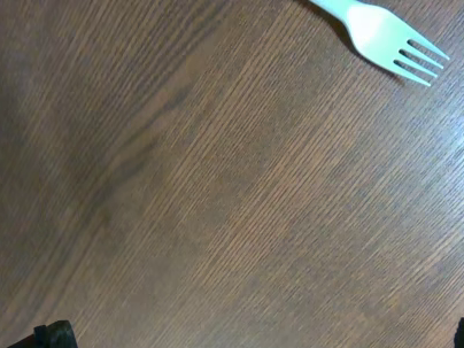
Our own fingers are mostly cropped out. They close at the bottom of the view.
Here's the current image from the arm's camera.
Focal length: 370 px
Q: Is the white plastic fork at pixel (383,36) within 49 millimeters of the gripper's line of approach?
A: No.
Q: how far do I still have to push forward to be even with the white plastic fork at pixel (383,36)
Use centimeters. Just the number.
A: 15.4
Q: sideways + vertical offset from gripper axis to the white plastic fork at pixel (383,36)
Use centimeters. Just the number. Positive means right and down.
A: (6.9, -7.1)
